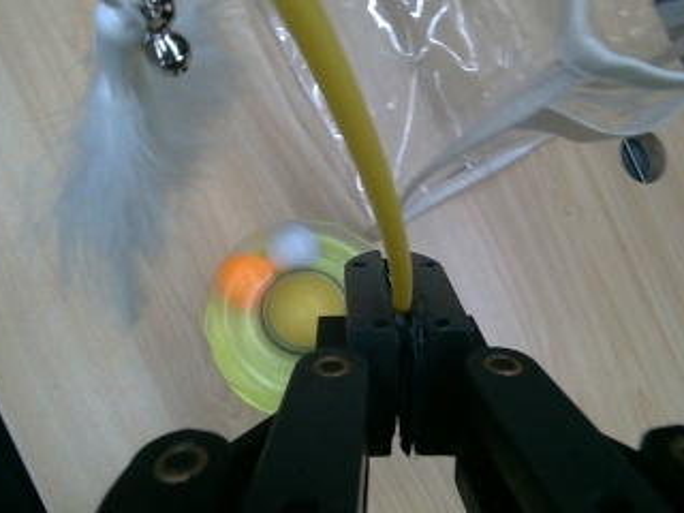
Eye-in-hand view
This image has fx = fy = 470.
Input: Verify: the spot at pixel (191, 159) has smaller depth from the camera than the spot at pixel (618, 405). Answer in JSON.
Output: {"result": true}
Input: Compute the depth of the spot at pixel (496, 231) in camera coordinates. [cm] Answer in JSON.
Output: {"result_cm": 36}
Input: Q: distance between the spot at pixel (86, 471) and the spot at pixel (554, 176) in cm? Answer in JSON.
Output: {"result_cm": 40}
